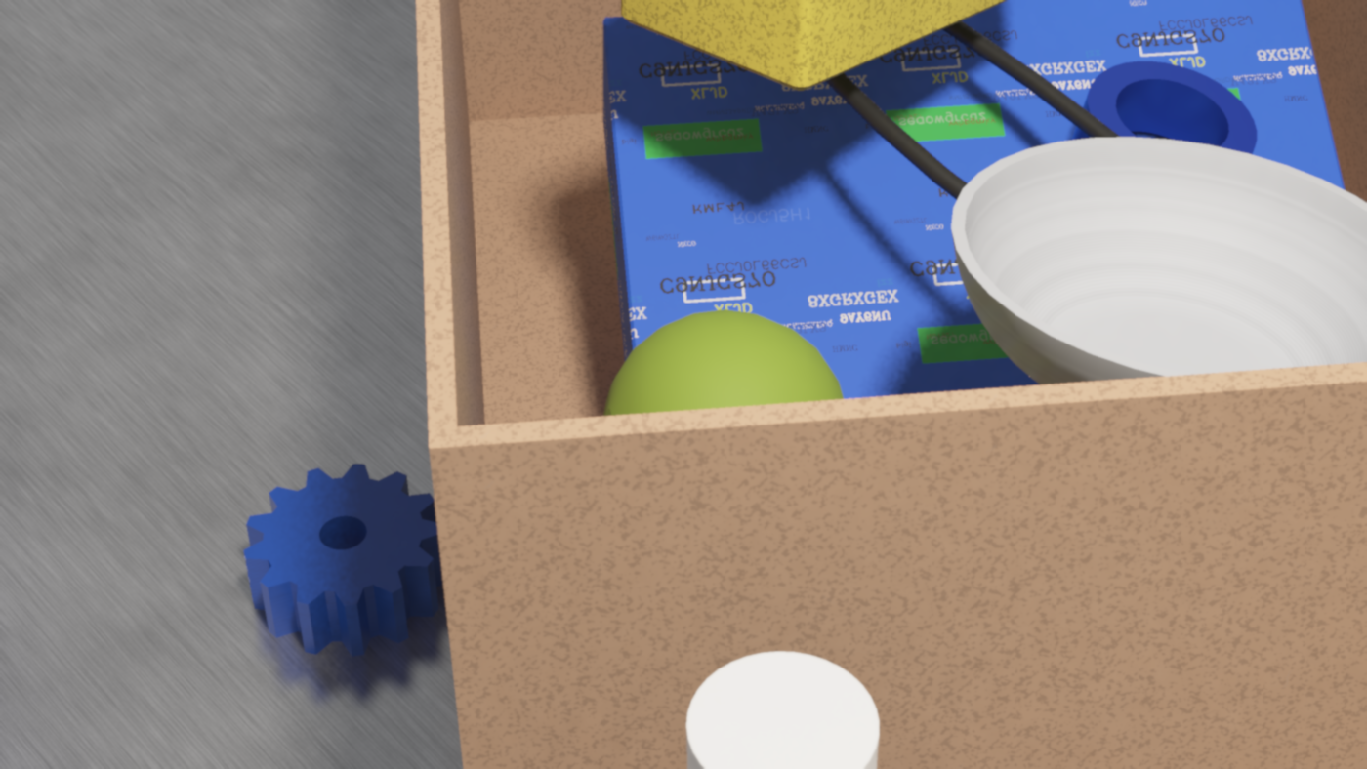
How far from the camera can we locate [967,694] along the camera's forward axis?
514mm

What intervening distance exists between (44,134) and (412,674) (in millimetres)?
296

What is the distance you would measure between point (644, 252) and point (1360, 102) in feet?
0.87

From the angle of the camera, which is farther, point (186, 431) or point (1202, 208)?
point (186, 431)

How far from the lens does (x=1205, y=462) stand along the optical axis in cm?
47.5

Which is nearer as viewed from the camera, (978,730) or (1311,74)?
(978,730)

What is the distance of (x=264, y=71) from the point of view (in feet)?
3.02

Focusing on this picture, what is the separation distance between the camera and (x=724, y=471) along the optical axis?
1.523 ft

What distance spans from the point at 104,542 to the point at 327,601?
0.08 meters

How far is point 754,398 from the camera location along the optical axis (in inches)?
21.28

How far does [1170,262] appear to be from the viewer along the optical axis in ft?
2.02

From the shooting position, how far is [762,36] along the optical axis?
62.8cm

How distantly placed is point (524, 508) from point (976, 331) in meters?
0.25

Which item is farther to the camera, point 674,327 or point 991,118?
point 991,118

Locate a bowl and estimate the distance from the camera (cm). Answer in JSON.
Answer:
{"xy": [1161, 262], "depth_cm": 61.7}

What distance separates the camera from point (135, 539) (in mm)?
744

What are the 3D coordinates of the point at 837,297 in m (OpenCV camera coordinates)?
(0.042, -0.024, 0.692)

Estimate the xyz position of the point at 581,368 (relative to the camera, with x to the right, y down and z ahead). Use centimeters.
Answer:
(-3.2, -0.5, 79.3)
